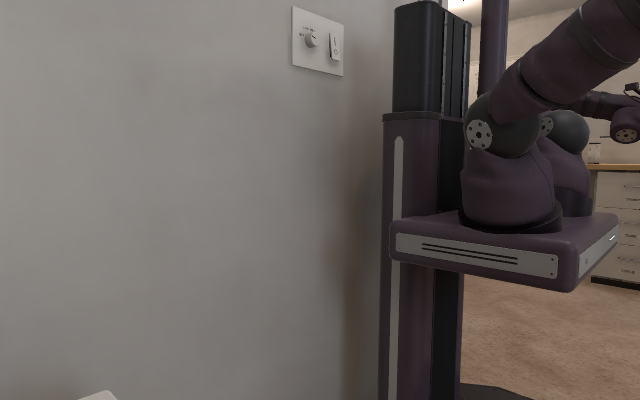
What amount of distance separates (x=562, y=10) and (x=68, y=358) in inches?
249.00

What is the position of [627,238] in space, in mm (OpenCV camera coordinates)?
(2079, 260, 2867)

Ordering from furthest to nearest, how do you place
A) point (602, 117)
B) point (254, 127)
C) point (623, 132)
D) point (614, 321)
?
point (614, 321) > point (602, 117) > point (623, 132) > point (254, 127)

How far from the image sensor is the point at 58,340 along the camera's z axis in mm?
595

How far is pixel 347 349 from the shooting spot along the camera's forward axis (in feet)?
3.653

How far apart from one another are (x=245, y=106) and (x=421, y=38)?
0.380 meters

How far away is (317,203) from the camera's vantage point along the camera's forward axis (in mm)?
983

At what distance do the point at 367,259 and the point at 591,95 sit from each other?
2.518ft

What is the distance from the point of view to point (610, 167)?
2882 millimetres

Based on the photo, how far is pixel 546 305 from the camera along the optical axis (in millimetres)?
2606

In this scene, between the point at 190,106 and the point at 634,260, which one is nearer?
the point at 190,106

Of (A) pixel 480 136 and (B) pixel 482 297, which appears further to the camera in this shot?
(B) pixel 482 297

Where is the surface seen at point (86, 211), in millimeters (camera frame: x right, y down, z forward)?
(-336, 17, 610)

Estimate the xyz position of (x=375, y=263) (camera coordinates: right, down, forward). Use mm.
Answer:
(155, 177, 1184)

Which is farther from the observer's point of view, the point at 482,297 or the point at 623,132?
the point at 482,297

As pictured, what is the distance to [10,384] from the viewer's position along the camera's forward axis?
1.823 feet

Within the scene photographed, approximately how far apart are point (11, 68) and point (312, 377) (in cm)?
84.7

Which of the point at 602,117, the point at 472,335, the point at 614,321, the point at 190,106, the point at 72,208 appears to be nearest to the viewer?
the point at 72,208

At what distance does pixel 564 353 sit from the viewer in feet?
6.450

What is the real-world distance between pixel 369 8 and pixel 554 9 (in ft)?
17.620

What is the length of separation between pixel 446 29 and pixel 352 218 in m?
0.487

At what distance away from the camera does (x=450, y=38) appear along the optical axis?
913mm

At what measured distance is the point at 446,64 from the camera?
0.908 m
